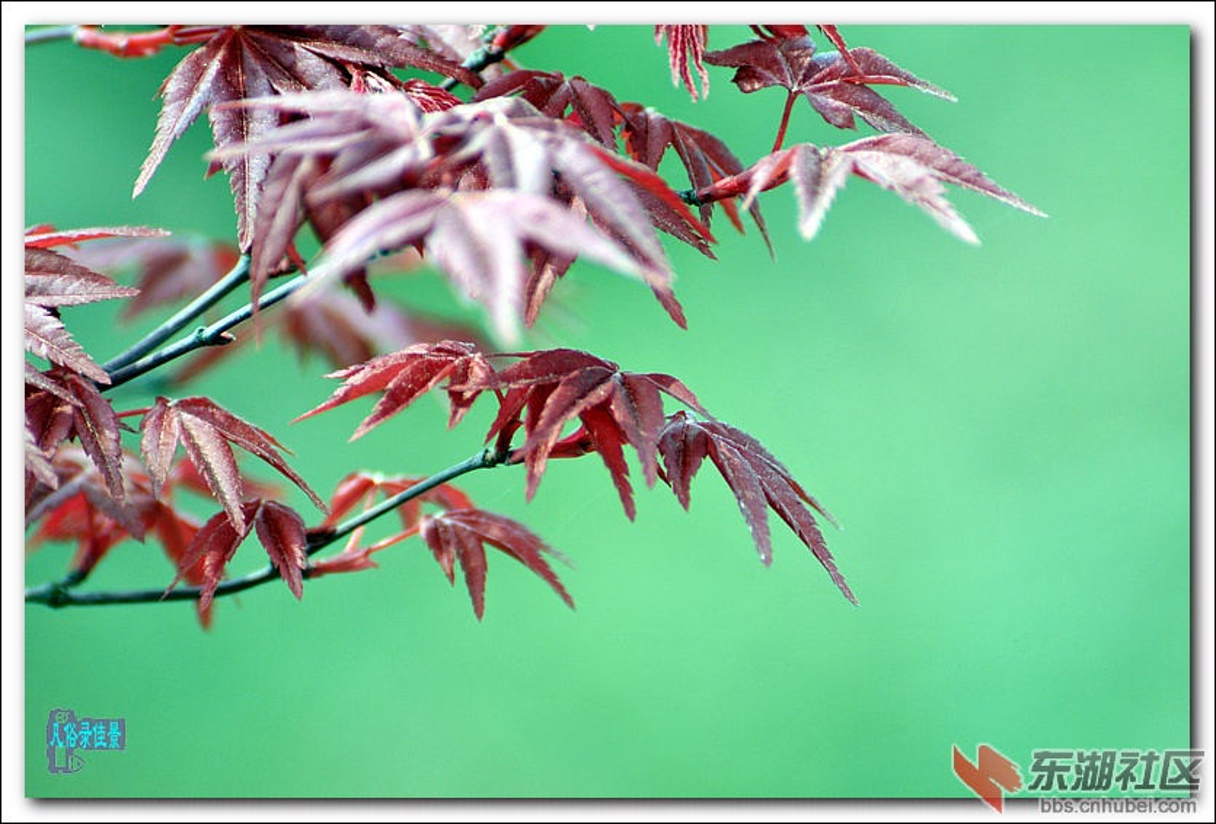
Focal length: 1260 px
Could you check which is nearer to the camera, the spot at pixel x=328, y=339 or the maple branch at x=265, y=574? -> The maple branch at x=265, y=574.
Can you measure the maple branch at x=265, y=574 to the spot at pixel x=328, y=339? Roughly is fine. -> Approx. 14cm.
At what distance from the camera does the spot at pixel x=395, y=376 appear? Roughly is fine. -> Approx. 24cm.
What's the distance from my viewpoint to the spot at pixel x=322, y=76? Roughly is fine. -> Approx. 24cm.
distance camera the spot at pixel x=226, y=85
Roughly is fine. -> Approx. 23cm.
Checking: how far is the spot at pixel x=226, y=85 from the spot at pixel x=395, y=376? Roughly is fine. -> Approx. 6cm.
